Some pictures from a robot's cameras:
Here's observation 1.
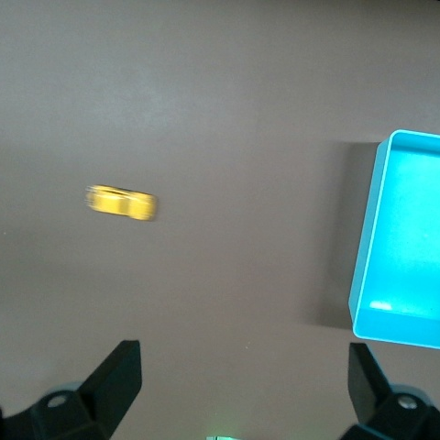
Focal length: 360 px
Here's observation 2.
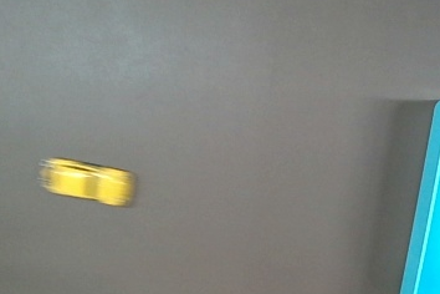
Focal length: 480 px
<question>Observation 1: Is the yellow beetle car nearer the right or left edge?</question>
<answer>left</answer>
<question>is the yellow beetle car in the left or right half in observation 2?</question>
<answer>left</answer>
